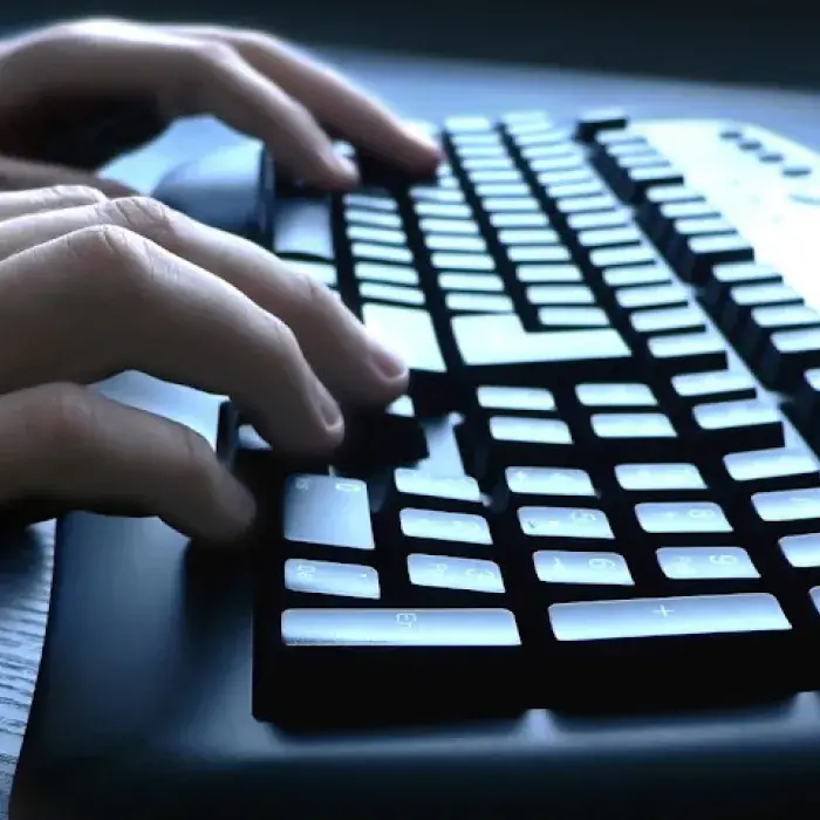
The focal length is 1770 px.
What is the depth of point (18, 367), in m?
0.265
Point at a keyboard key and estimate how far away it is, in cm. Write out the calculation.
Pixel: (667, 616)
Endpoints: (549, 621), (781, 612)
Size in pixels = √((781 - 549)² + (621 - 612)²) = 232 px
Actual size ≈ 3.2 cm
Distance from the camera = focal length · actual size / size in pixels = 1770 · 3.2 / 232 = 24.4 cm
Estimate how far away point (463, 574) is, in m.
0.249
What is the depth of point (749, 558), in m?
0.255
